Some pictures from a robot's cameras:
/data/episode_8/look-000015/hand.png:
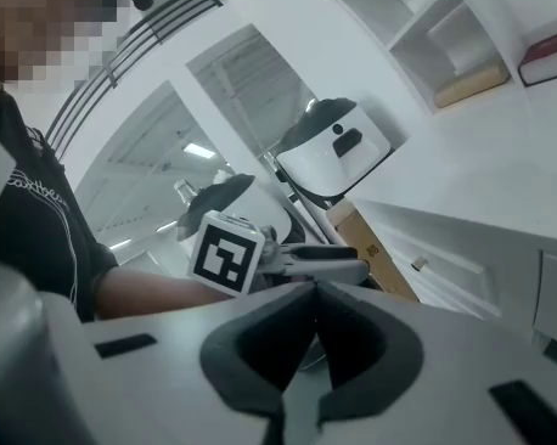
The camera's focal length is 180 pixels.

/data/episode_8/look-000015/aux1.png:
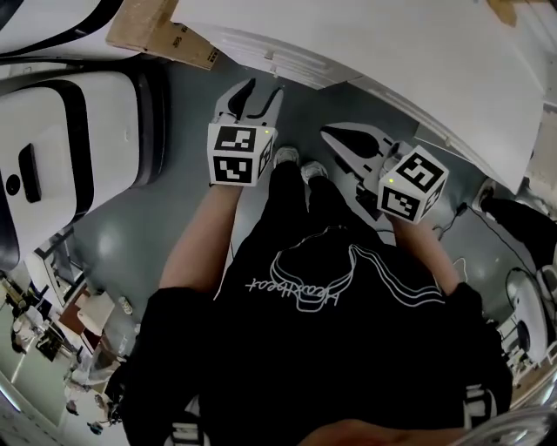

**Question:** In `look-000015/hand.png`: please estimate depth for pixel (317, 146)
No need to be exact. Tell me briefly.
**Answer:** Maybe 75 cm.

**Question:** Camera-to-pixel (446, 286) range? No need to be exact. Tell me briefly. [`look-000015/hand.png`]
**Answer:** About 23 cm.

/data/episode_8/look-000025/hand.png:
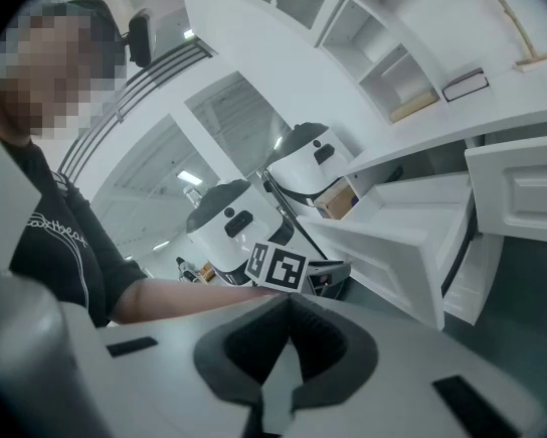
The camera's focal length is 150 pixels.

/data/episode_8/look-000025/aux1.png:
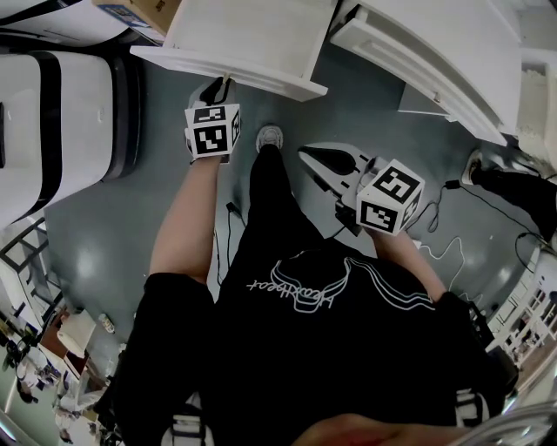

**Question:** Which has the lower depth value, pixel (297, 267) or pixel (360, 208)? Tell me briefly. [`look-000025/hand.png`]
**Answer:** Should be pixel (297, 267).

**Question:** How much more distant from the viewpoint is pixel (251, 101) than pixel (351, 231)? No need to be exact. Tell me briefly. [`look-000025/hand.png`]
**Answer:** Just about 235 cm.

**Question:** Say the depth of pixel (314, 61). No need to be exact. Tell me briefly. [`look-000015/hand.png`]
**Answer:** Depth: 97 cm.

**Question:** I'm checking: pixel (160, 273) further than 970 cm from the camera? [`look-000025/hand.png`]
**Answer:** No.

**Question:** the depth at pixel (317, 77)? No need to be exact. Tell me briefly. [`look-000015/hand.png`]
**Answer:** About 109 cm from the camera.

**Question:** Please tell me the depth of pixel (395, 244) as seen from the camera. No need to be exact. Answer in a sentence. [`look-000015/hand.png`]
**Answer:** I'd say 35 cm.

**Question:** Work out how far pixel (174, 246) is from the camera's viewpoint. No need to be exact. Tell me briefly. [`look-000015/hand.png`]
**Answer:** About 562 cm from the camera.

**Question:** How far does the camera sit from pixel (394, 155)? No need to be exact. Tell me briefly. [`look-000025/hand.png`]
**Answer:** About 25 cm from the camera.

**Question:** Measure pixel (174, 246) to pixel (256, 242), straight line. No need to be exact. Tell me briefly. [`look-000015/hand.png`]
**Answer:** Roughly 637 cm in a straight line.

